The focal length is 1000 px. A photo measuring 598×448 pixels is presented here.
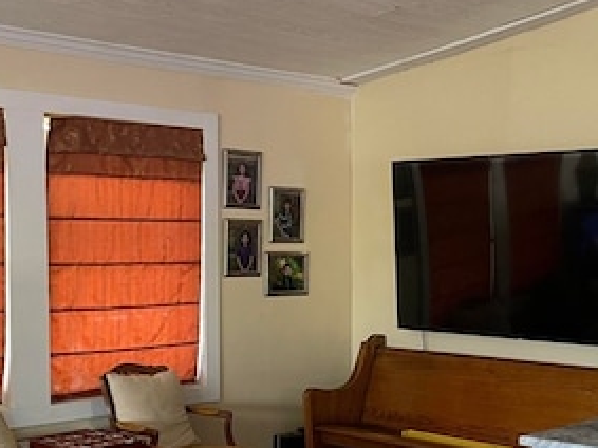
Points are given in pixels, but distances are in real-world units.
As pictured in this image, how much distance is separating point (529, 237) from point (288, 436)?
6.04ft

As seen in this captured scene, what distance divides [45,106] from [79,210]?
525 mm

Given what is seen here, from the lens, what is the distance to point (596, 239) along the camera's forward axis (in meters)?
4.78

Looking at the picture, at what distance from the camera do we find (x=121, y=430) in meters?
4.86

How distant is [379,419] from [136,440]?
1695 mm

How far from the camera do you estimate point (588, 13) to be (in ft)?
16.4

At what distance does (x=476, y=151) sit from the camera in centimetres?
552

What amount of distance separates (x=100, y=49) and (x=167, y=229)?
3.21ft

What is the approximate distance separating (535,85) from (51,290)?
2.69 metres

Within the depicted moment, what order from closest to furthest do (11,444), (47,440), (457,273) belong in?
(11,444) < (47,440) < (457,273)

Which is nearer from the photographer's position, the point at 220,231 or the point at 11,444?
the point at 11,444

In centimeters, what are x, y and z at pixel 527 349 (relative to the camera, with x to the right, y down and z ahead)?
(122, 67, 523)

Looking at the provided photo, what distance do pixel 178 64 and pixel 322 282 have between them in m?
1.58

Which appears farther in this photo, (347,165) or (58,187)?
(347,165)

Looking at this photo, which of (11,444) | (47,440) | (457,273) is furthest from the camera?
(457,273)

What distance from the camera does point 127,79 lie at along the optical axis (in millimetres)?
5327

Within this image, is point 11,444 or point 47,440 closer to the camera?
point 11,444

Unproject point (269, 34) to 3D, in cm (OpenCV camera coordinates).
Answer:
(-14, -94, 516)

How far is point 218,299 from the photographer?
18.4 ft

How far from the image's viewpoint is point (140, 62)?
534 centimetres

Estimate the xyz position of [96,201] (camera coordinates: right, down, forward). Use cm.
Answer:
(-102, -10, 519)

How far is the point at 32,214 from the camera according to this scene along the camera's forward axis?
4946 mm

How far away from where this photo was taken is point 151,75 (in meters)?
5.41
